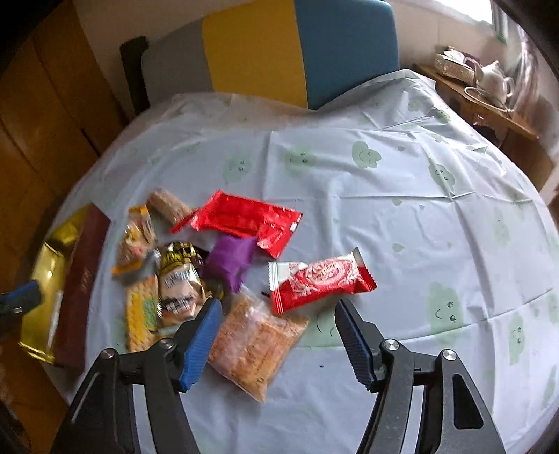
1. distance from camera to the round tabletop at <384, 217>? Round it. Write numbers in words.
twenty-two centimetres
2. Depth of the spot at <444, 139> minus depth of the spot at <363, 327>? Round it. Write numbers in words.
nineteen centimetres
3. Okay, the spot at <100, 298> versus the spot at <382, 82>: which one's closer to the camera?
the spot at <100, 298>
